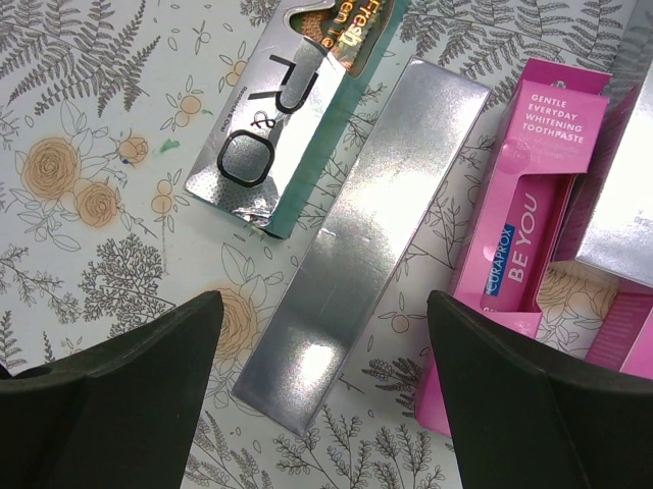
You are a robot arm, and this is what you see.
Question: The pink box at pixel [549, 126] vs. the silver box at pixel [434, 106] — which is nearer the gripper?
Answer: The silver box

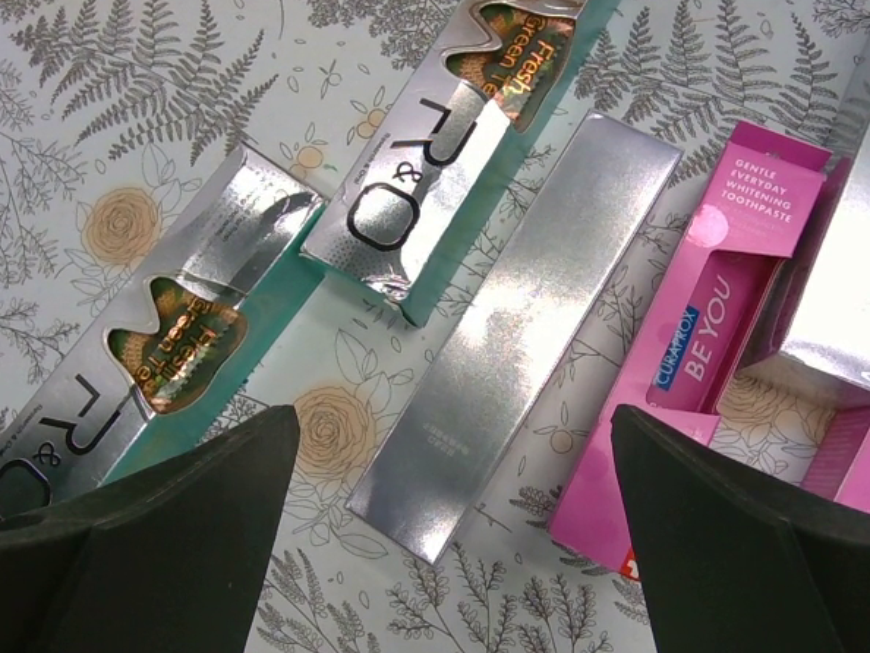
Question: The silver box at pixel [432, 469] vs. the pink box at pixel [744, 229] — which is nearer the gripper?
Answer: The silver box

